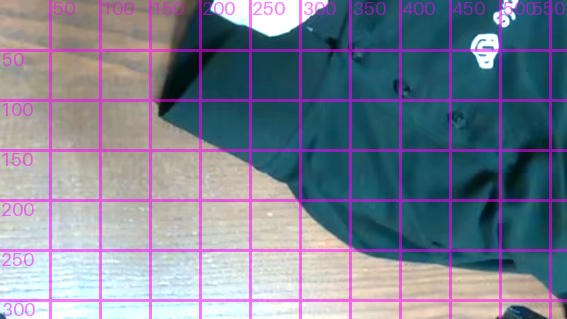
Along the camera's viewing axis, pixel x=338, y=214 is 31.7 cm out.
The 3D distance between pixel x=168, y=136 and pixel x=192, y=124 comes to 1.5 cm.
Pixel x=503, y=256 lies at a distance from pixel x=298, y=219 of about 14.1 cm.
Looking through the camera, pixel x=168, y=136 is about 29.1 cm away.
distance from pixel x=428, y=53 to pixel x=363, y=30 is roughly 4.7 cm
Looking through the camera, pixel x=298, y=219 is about 31.3 cm away.
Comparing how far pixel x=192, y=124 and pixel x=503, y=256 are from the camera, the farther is pixel x=503, y=256.
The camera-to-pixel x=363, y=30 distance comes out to 32.8 cm.
